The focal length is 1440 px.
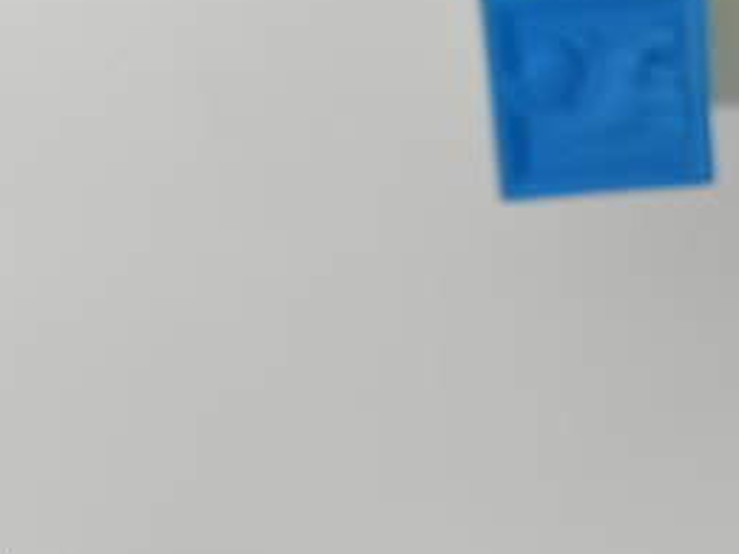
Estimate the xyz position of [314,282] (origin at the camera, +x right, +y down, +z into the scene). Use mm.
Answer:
(-18, 2, 478)

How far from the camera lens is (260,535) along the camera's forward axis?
511 millimetres

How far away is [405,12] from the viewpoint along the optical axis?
17.47 inches

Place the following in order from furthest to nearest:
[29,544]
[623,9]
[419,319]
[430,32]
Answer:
[29,544], [419,319], [430,32], [623,9]

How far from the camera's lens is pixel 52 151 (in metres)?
0.476

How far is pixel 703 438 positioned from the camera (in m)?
0.474

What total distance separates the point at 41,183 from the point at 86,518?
11.8 centimetres

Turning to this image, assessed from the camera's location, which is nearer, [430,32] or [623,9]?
[623,9]

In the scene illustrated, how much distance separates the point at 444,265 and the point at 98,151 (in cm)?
11.4

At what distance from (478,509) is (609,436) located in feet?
0.172

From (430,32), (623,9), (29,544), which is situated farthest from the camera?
(29,544)

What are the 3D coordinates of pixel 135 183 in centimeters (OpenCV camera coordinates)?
(-7.3, -3.0, 47.6)

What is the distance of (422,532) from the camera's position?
0.502 m

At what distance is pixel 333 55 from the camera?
452 mm

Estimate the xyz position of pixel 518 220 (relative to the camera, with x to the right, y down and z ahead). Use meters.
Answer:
(0.047, -0.018, 0.460)

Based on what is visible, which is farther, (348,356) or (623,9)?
(348,356)

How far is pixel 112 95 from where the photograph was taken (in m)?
0.467

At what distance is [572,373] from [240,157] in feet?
0.421

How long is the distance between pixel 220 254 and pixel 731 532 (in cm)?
19.5

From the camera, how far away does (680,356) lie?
46.6cm

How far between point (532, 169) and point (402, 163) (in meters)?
0.115

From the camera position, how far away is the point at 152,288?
1.598ft

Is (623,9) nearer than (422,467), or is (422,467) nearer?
(623,9)
